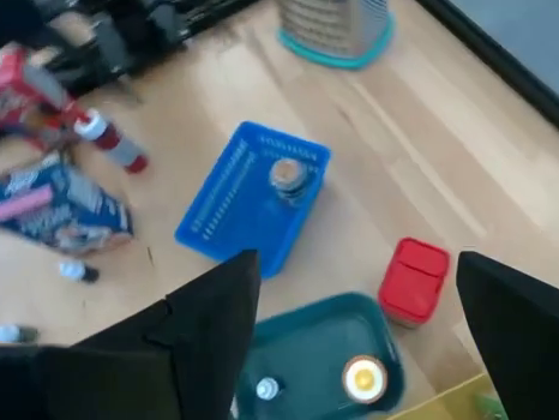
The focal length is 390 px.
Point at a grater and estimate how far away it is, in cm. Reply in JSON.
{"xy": [335, 18], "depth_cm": 46.4}
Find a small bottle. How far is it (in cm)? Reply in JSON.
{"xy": [97, 131], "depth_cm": 42.4}
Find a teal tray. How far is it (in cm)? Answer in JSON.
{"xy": [308, 340], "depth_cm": 39.4}
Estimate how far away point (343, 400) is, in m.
0.367
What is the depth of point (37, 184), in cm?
35.7
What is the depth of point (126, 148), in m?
0.464
